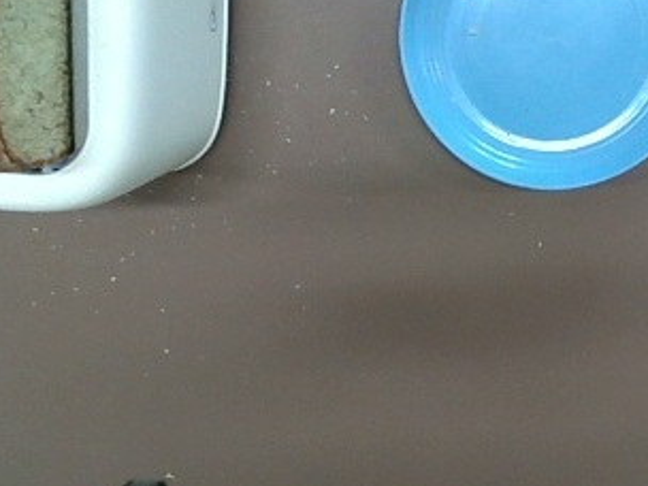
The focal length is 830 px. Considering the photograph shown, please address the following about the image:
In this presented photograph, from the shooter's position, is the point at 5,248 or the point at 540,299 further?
the point at 5,248

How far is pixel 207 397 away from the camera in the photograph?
0.636 metres

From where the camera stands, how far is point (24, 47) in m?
0.375

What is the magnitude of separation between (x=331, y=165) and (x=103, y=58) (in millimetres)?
198

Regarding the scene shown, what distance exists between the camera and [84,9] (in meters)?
0.408

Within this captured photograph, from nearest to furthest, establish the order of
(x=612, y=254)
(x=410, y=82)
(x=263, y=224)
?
1. (x=410, y=82)
2. (x=612, y=254)
3. (x=263, y=224)

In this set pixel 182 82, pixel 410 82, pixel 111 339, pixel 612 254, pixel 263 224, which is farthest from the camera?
pixel 111 339

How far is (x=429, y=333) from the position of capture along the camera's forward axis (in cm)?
59.5

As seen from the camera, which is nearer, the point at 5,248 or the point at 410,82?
the point at 410,82

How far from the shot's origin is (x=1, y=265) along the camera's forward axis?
63.3 centimetres

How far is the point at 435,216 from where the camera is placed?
0.570 meters

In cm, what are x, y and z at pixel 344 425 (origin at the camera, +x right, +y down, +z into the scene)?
(1.7, 13.3, 62.5)

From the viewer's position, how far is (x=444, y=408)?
1.998 feet

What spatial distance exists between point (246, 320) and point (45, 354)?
0.492 feet

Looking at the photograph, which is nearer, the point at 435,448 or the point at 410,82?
the point at 410,82

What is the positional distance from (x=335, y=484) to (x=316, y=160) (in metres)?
0.247

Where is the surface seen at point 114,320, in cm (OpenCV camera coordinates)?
(-14.7, 5.4, 63.1)

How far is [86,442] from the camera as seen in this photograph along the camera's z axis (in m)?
0.662

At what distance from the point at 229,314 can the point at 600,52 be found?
31.7 cm

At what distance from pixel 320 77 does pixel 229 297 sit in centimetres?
17.1

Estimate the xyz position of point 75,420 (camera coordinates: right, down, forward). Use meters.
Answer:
(-0.179, 0.130, 0.658)

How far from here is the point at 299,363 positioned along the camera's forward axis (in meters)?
0.617

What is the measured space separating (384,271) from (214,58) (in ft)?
0.607
